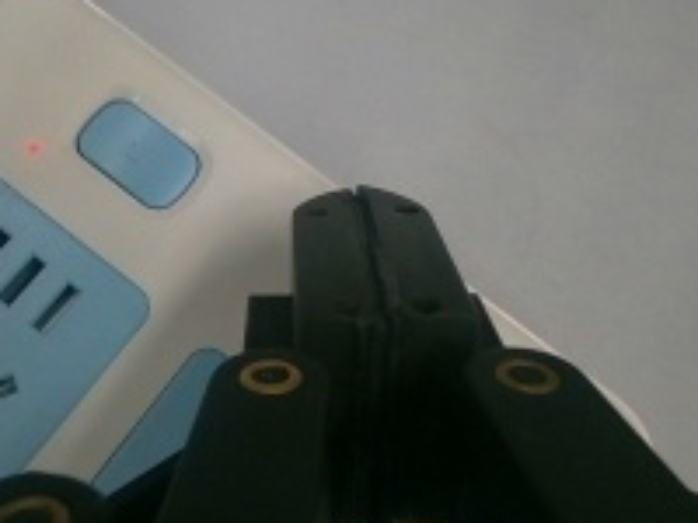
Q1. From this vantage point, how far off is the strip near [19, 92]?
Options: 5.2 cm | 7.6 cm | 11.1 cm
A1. 11.1 cm

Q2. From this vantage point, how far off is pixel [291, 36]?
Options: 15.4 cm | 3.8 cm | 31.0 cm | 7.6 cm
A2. 15.4 cm

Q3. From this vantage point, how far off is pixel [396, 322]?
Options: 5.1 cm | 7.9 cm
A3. 7.9 cm

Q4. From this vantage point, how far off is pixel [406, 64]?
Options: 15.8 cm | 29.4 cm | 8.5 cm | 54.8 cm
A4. 15.8 cm

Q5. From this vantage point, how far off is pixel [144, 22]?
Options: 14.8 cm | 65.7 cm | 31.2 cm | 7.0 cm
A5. 14.8 cm

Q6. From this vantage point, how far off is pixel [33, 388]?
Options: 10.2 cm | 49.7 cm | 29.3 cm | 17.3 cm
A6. 10.2 cm

